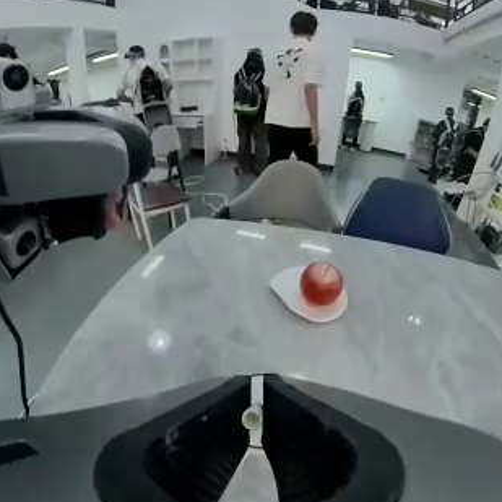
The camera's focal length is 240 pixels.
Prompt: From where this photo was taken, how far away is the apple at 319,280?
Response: Depth: 424 millimetres.

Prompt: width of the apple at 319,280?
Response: 76 millimetres or so.

